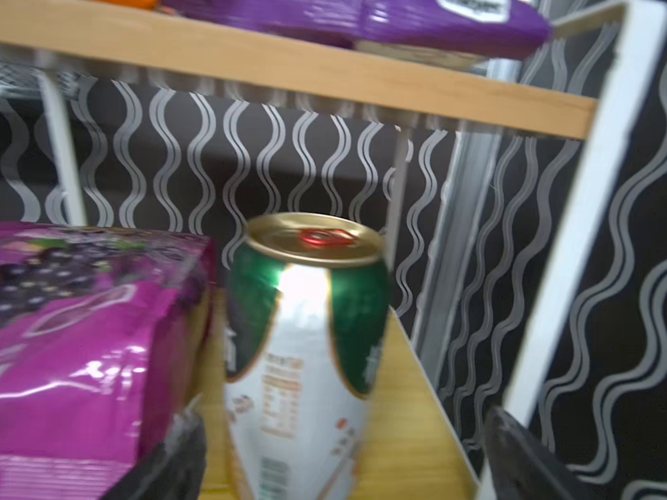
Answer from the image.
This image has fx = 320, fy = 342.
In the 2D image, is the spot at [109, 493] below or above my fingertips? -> In the 2D image, the spot at [109, 493] is below the fingertips.
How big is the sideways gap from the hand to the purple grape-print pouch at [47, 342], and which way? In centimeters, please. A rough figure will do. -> Close to 11 centimeters left.
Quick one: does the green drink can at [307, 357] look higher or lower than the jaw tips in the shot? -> The green drink can at [307, 357] is higher in the shot.
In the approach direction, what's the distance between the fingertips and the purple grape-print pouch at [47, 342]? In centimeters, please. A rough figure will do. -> Approx. 3 centimeters.
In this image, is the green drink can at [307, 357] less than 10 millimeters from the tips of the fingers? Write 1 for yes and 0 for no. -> 0
